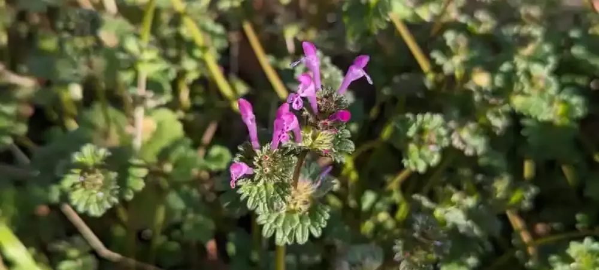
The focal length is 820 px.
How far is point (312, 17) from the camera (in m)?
0.33
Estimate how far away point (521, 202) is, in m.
0.28
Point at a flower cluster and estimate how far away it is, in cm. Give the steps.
Location: (314, 119)
Endpoints: (230, 183), (368, 60)
Size in the image = √((368 − 230)² + (183 − 60)²) = 185 px
True size ≈ 4.6 cm
Depth = focal length × true size ÷ size in the image = 820 × 4.6 ÷ 185 = 20.4 cm
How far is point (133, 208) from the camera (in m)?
0.30
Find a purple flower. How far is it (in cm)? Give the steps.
Location: (249, 121)
Endpoints: (242, 98), (257, 149)
Size in the image = √((257 − 242)² + (149 − 98)²) = 53 px
True size ≈ 1.3 cm
Depth = focal length × true size ÷ size in the image = 820 × 1.3 ÷ 53 = 20.1 cm
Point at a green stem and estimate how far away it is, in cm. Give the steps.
Location: (265, 61)
Endpoints: (243, 21), (284, 99)
Size in the image = √((284 − 243)² + (99 − 21)²) = 88 px
True size ≈ 3.2 cm
Depth = focal length × true size ÷ size in the image = 820 × 3.2 ÷ 88 = 29.8 cm
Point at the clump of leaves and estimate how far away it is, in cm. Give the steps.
Location: (99, 181)
Endpoints: (62, 178), (144, 184)
Size in the image = √((144 − 62)² + (184 − 178)²) = 82 px
True size ≈ 2.5 cm
Depth = focal length × true size ÷ size in the image = 820 × 2.5 ÷ 82 = 25.0 cm
